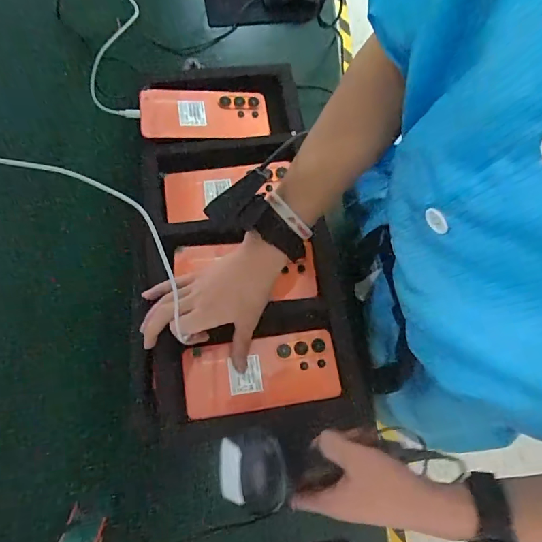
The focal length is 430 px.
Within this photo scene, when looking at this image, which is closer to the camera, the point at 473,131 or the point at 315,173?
the point at 473,131

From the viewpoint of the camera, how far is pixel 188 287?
1.536 ft

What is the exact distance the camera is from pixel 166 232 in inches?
20.16

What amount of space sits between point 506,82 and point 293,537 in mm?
522

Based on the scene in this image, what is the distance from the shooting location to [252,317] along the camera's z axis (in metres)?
0.48

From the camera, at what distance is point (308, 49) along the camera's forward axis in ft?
2.67

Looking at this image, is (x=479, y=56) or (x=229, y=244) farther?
(x=229, y=244)

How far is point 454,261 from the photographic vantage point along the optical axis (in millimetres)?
296

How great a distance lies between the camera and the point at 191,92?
0.59 m

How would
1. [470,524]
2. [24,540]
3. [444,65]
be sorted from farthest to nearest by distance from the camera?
[24,540]
[470,524]
[444,65]

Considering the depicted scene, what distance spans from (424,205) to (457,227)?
3.4 cm

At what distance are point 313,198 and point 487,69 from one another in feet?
0.66

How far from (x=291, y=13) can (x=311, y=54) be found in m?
0.08

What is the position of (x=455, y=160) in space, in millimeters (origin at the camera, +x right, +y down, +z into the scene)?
(115, -69, 268)

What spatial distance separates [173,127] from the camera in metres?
0.57

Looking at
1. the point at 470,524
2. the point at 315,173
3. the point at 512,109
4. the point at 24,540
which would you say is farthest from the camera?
the point at 24,540

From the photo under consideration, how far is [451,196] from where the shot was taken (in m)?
0.28

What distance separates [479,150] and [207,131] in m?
0.41

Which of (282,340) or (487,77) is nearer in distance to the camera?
(487,77)

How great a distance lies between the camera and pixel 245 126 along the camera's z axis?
1.932 ft

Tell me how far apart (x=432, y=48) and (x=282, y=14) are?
2.031 feet

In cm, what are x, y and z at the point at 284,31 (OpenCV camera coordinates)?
(2.6, -44.4, 79.6)

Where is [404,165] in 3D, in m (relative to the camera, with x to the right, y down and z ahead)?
(0.106, -0.084, 0.342)
